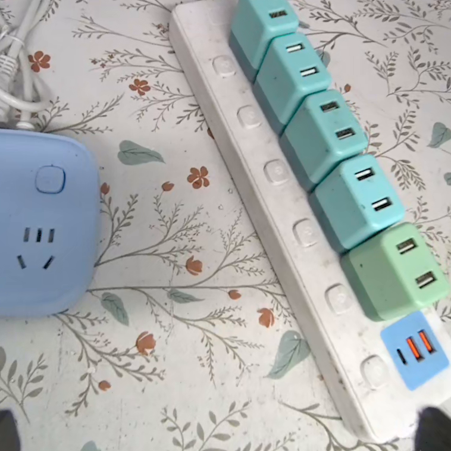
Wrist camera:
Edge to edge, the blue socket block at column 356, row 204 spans 4.5 cm.
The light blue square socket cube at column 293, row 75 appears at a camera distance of 23.9 cm.
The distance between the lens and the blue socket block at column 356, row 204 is 21.9 cm.
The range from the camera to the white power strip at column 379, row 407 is 22.4 cm.
